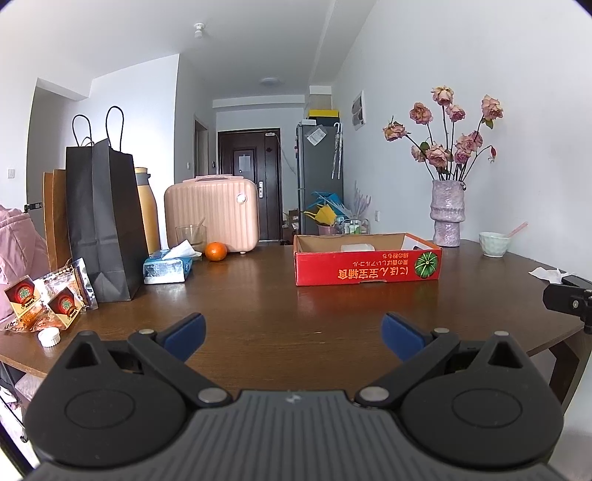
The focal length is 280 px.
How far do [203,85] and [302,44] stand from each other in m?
1.836

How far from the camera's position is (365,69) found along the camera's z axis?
7.038 ft

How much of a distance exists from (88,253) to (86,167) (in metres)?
0.176

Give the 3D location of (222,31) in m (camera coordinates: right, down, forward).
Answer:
(-0.772, -2.283, 2.200)

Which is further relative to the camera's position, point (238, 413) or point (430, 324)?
point (430, 324)

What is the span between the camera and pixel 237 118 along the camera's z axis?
4.766 m

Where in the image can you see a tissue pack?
(167,268)

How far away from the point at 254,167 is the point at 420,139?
3.973 m

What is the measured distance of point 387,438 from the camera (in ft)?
0.142

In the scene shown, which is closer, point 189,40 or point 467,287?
point 467,287

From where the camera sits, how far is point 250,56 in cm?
288.3

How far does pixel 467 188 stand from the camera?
1.030m

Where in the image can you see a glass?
(191, 236)

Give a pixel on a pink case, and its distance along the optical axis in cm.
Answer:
(212, 215), 83.7 cm

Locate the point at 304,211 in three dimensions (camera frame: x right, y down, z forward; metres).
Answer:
(0.117, -0.445, 3.460)

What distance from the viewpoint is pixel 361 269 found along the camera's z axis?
0.560m

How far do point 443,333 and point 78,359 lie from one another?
132 millimetres

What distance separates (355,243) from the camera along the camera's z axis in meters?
0.775

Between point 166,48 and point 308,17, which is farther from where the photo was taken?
point 166,48

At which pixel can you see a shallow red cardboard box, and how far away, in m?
(368, 265), 0.558 m

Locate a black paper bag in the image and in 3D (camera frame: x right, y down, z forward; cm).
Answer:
[102, 218], at (-37.9, -5.6, 44.7)

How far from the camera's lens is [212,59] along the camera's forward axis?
2.827 meters

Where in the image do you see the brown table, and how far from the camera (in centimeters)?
[266,307], 47.0 centimeters
